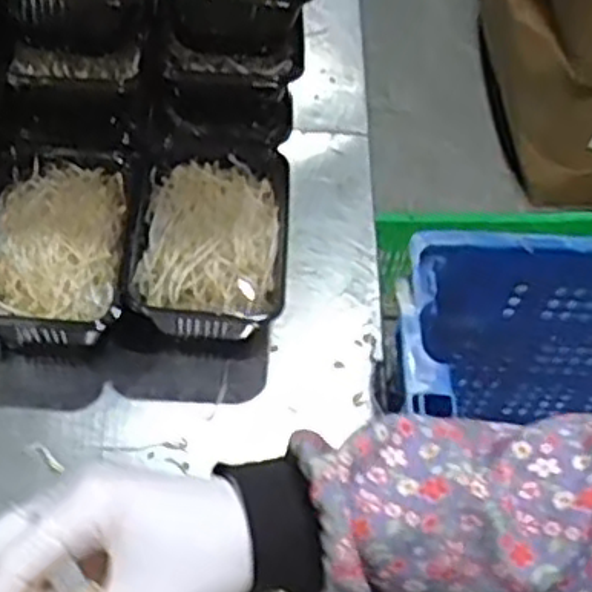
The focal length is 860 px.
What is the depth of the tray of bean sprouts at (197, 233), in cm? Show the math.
Edge pixels: (209, 149), (209, 340)
True size ≈ 15.7 cm
Size in the image = 340 - 149 = 191 px
Depth = focal length * true size / size in the image = 860 * 15.7 / 191 = 70.7 cm
